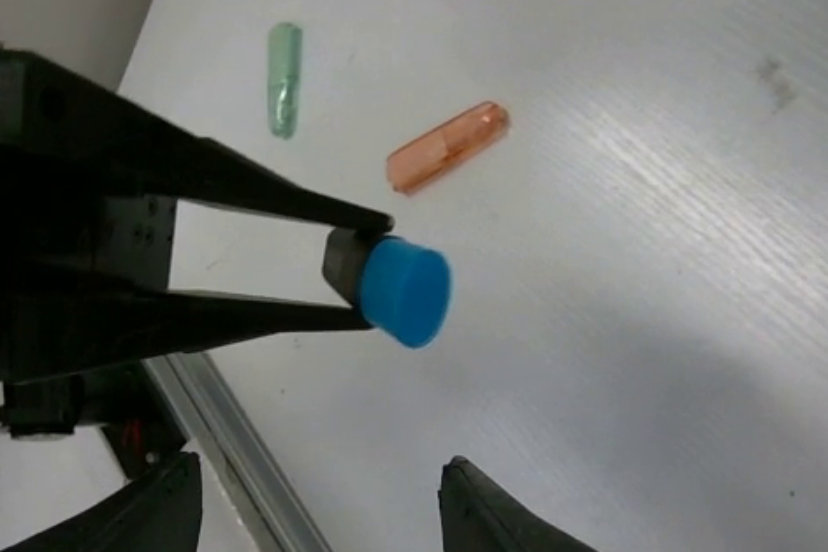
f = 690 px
- left/right distance from the fingertips to the small orange stub
Measure in millimetres.
- 50 millimetres right
- How far ahead of the fingertips, along the approach axis, is the small orange stub, in millimetres?
- 306 millimetres
